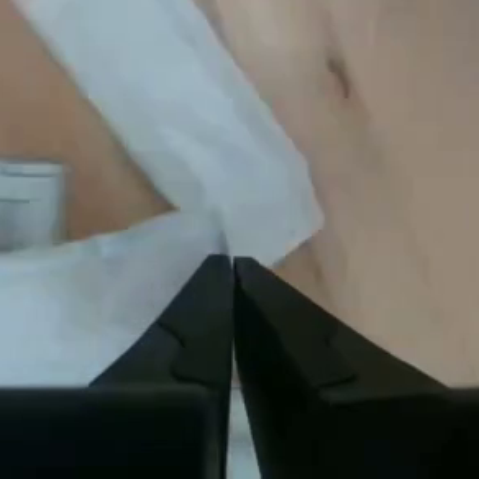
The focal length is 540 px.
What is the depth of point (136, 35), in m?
0.133
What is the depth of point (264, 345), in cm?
7.9
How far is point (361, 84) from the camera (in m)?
0.139
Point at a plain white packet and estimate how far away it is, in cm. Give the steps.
Location: (117, 18)
Edge pixels: (125, 144), (235, 63)
Size in the image = √((235 − 125)² + (144 − 63)²) = 137 px
Real size ≈ 3.4 cm
Distance from the camera = focal length × real size ÷ size in the image = 540 × 3.4 ÷ 137 = 13.4 cm
